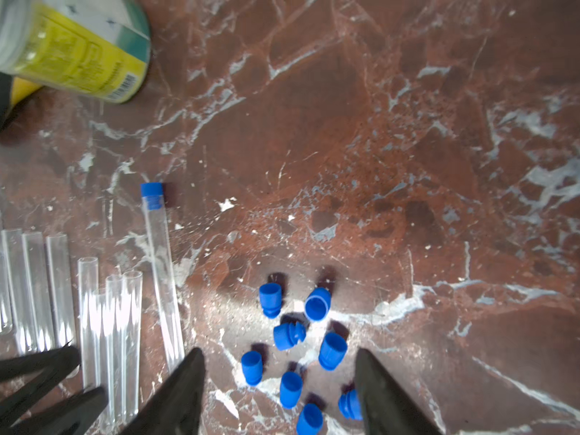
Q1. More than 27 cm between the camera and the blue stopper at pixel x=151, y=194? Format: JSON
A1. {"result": false}

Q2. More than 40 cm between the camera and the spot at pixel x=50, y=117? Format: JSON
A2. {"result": false}

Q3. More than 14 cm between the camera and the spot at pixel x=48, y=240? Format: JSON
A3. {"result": true}

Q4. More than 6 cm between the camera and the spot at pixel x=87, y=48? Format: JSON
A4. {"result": true}

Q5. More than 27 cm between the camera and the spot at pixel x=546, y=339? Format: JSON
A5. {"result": false}

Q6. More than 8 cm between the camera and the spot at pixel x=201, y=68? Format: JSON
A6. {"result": true}

